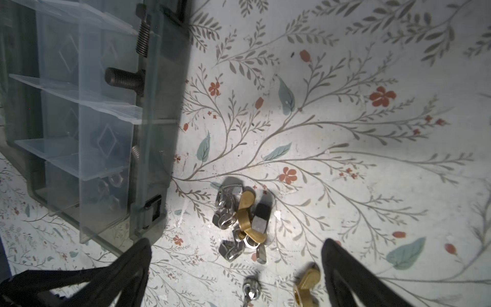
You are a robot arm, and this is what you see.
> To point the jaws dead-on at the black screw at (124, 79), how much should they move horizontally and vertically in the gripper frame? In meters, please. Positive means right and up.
[-0.105, 0.070]
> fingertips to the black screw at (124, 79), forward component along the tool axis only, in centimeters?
11.5
